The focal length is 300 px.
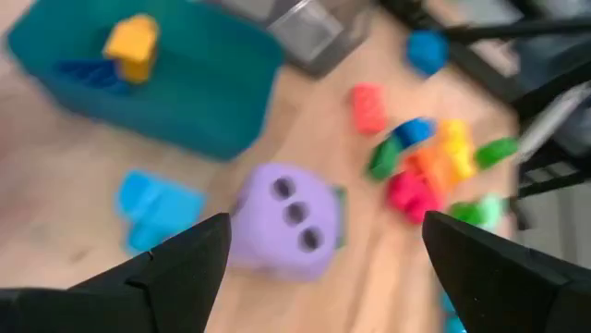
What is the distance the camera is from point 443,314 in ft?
1.128

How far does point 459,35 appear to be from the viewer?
501 millimetres

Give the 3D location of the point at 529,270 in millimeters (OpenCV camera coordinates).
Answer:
(49, 21, 63)

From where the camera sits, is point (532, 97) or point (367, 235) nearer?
point (367, 235)

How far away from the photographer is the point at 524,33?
46.1 centimetres

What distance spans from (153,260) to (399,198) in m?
0.320

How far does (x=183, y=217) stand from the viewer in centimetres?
23.8

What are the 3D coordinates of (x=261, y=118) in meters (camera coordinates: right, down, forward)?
(-0.033, -0.046, 0.274)

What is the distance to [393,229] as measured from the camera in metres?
0.358

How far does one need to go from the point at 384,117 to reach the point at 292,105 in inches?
5.60

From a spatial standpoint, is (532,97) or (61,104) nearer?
(61,104)

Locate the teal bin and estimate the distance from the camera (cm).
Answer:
[185, 102], 30.6 cm

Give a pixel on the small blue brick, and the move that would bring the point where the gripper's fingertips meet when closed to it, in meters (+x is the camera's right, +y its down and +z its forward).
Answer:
(155,205), offset (-0.121, 0.009, 0.123)

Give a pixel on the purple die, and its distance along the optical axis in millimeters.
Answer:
(288, 220), 223 millimeters

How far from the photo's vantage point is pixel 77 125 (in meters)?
0.258

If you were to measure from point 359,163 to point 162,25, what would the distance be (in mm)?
264

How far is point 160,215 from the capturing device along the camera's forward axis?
23.2cm

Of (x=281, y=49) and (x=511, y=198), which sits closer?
(x=281, y=49)

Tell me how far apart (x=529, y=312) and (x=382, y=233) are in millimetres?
295

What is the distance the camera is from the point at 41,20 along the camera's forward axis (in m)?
0.220
